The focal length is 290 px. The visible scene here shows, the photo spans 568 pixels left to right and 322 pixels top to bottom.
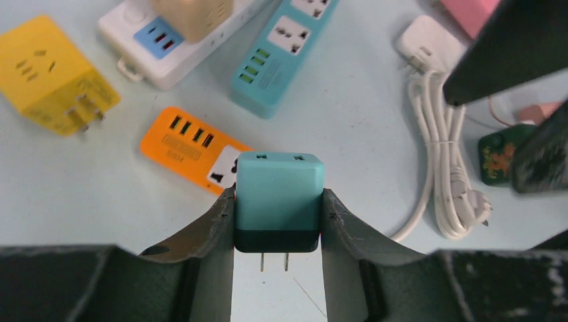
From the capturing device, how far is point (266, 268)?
258mm

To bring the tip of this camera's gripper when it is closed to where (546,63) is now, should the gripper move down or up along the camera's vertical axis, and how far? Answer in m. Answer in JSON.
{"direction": "up", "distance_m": 0.061}

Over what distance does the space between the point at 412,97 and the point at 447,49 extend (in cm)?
7.8

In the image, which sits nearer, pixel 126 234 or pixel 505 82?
pixel 505 82

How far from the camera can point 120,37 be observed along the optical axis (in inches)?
9.87

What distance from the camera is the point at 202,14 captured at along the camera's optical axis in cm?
23.3

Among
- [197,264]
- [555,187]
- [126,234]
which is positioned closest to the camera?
[197,264]

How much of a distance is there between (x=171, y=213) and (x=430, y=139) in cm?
26.5

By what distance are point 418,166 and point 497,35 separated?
203 millimetres

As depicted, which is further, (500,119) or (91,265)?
(500,119)

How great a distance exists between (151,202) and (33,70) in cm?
12.9

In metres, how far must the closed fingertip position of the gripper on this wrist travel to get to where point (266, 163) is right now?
0.029

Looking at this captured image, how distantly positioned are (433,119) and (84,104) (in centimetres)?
32.3

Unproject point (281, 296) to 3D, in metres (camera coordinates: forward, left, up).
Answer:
(0.255, 0.004, -0.120)

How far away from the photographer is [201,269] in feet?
0.203

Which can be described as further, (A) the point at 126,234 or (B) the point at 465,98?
(A) the point at 126,234

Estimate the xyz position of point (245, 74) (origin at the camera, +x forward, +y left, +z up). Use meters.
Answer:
(0.264, 0.037, 0.080)

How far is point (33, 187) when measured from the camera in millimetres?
240

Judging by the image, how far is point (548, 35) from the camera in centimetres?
11.6

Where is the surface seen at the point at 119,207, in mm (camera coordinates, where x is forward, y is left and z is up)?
(248, 144, -40)

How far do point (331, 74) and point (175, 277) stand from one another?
297mm

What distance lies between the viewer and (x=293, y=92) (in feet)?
0.988

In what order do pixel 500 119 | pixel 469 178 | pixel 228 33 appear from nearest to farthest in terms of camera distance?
1. pixel 228 33
2. pixel 469 178
3. pixel 500 119

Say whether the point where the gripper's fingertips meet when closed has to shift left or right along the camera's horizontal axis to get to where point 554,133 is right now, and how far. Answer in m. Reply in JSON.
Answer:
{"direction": "right", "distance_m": 0.073}

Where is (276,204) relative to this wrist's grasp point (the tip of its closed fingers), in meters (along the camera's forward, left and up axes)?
(-0.021, 0.003, 0.000)

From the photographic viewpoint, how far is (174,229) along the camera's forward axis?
25.2 centimetres

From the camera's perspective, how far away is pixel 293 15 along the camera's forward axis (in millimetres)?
287
